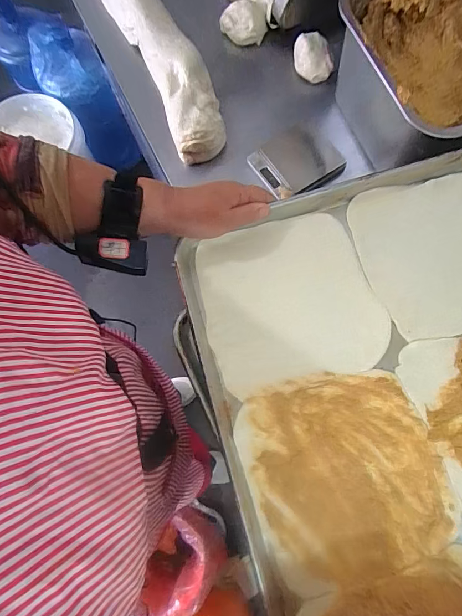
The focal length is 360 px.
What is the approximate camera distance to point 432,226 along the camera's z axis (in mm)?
432

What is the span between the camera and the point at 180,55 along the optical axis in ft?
1.93

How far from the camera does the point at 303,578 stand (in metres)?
0.34

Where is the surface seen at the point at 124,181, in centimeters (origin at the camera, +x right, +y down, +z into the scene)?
(-10.4, -12.3, 37.4)

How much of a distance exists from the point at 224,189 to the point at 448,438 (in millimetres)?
347

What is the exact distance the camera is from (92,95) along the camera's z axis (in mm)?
1176

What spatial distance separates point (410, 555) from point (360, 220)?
14.11 inches

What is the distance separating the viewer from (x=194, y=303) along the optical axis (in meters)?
0.41

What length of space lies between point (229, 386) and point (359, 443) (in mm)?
148

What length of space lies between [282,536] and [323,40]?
29.45 inches

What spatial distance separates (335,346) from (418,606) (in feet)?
0.84

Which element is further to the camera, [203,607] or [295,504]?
[203,607]

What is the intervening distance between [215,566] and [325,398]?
830 mm

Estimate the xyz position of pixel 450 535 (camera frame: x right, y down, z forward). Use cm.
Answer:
(21.5, 22.3, 33.5)

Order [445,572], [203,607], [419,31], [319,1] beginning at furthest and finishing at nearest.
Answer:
[203,607]
[319,1]
[419,31]
[445,572]

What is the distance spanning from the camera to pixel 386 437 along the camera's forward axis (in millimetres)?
364

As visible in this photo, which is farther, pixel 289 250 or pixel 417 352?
pixel 289 250

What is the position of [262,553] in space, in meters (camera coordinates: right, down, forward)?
(0.033, 0.245, 0.346)

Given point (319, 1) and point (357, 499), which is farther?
point (319, 1)

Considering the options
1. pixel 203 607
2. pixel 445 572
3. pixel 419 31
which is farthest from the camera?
pixel 203 607

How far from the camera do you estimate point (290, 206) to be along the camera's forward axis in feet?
1.42

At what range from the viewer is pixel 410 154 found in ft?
1.55

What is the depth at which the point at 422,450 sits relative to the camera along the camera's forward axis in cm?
35.7
